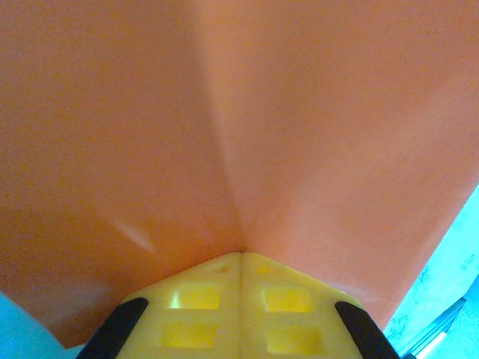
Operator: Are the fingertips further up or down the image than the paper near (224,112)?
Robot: down
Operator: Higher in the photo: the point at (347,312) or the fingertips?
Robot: the fingertips
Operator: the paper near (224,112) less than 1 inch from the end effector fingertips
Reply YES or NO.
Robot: NO
